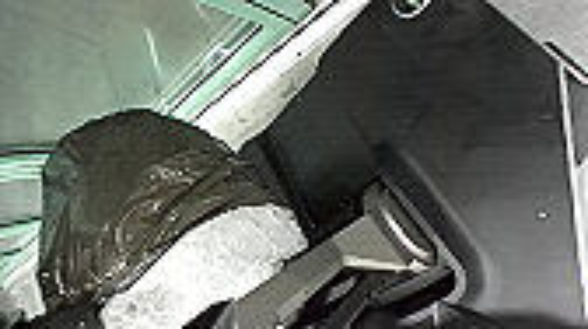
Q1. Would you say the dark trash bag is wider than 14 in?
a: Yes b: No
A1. b

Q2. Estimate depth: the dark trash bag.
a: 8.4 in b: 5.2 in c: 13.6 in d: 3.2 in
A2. c

